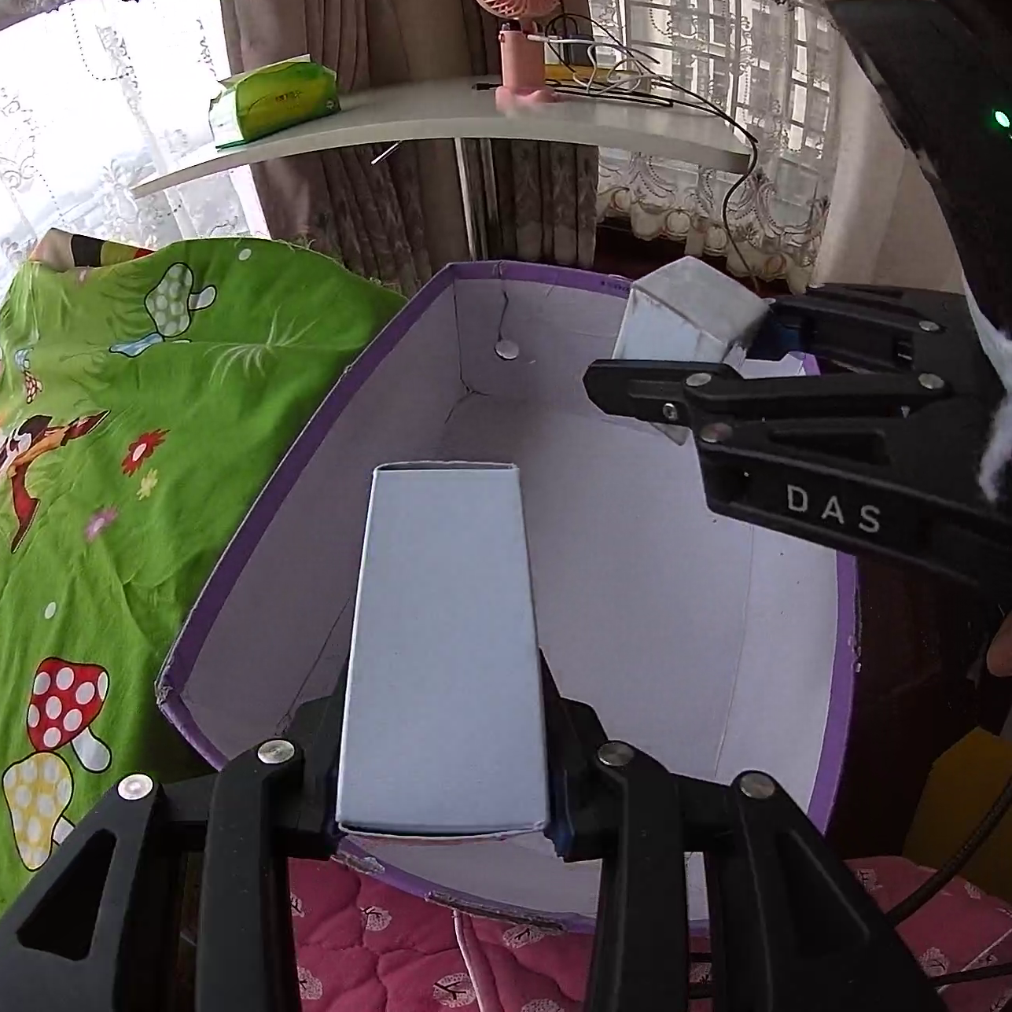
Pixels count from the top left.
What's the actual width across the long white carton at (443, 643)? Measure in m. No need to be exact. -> 0.03 m.
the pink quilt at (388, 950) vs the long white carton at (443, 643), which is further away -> The pink quilt.
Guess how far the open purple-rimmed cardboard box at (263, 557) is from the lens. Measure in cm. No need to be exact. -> 20 cm.
